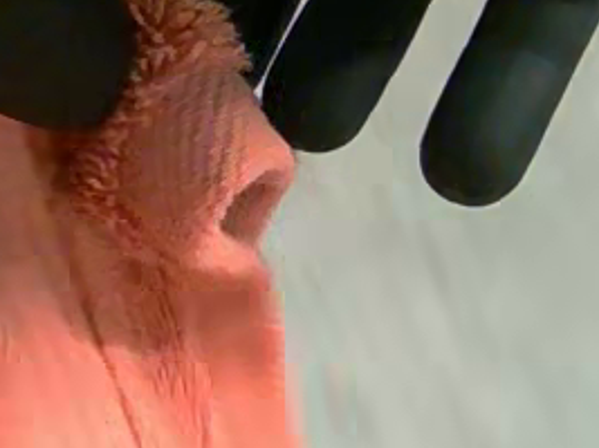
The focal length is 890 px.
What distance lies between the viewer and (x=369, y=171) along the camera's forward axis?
2.060 feet

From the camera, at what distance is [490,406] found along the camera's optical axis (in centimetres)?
59.5

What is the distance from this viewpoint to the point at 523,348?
1.943 ft

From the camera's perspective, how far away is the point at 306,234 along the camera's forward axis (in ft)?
2.090

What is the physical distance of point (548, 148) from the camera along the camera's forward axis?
59.5 cm

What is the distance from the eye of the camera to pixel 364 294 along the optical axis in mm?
623

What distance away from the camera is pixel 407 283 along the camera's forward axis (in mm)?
615

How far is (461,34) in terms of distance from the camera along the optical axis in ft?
2.028

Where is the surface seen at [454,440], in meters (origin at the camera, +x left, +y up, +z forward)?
(-0.099, -0.141, 0.599)

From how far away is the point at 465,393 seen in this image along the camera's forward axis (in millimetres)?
600
